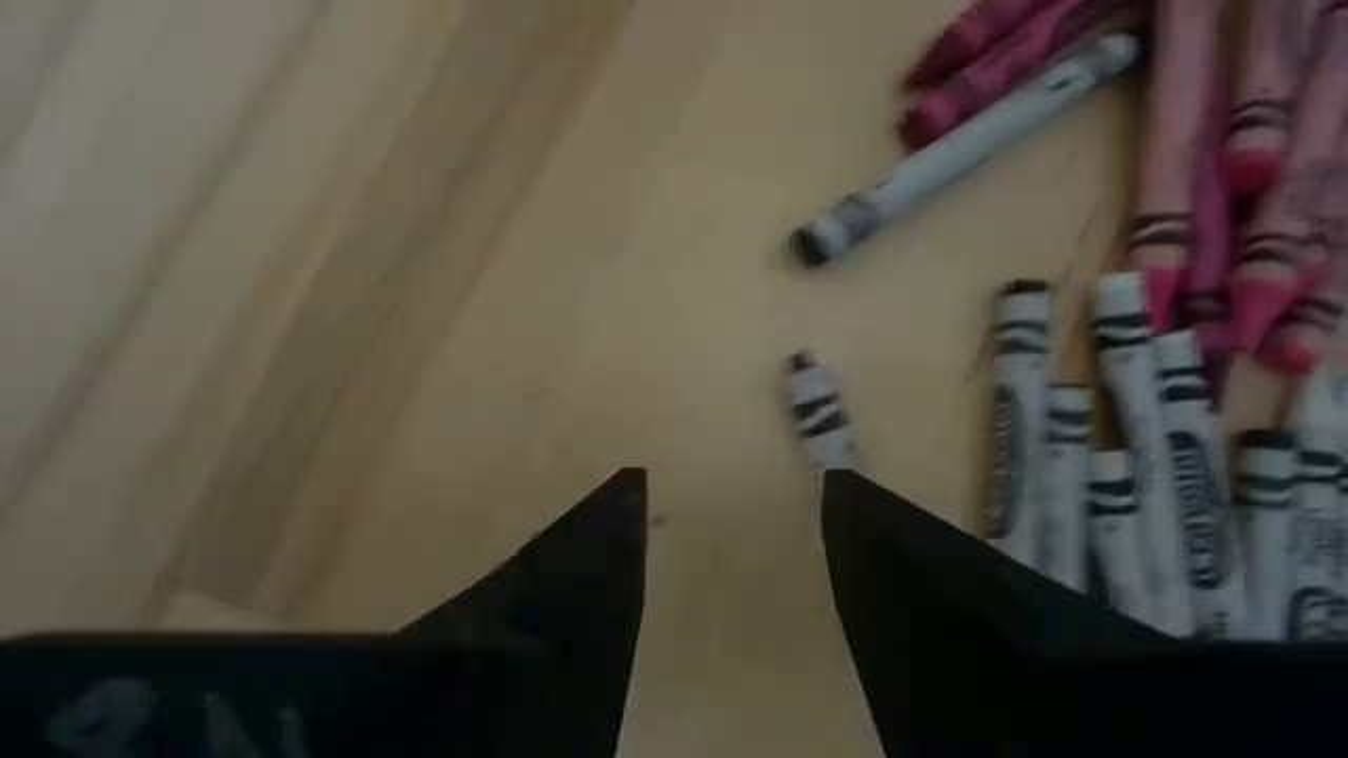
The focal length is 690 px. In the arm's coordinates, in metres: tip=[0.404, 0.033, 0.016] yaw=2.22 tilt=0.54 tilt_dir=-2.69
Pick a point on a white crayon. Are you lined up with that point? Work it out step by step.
White crayon: pixel (1214, 565)
Spot straight below the gripper: (723, 504)
Offset right in the picture: about 0.092 m
Offset up in the picture: about -0.012 m
Picture right, in the arm's axes = (cos(yaw), sin(yaw)) = (cos(2.22), sin(2.22)) = (-0.605, 0.797)
Picture up, in the arm's axes = (-sin(yaw), cos(yaw)) = (-0.797, -0.605)
Move = offset right * picture right + offset up * picture up = 0.092 * (-0.605, 0.797) + (-0.012) * (-0.797, -0.605) = (-0.046, 0.081) m
New position = tip + move = (0.404, 0.033) + (-0.046, 0.081) = (0.358, 0.114) m
Distance to move = sqrt((-0.046)^2 + 0.081^2) = 0.093 m
Lined up (within 0.02 m)? 0.093 >= 0.02, so no
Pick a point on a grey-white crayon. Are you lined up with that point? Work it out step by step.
Grey-white crayon: pixel (934, 167)
Spot straight below the gripper: (723, 504)
Offset right in the picture: about 0.040 m
Offset up in the picture: about 0.064 m
Picture right, in the arm's axes = (cos(yaw), sin(yaw)) = (cos(2.22), sin(2.22)) = (-0.605, 0.797)
Picture up, in the arm's axes = (-sin(yaw), cos(yaw)) = (-0.797, -0.605)
Move = offset right * picture right + offset up * picture up = 0.040 * (-0.605, 0.797) + 0.064 * (-0.797, -0.605) = (-0.075, -0.007) m
New position = tip + move = (0.404, 0.033) + (-0.075, -0.007) = (0.329, 0.026) m
Distance to move = sqrt((-0.075)^2 + (-0.007)^2) = 0.075 m
Lined up (within 0.02 m)? 0.075 >= 0.02, so no
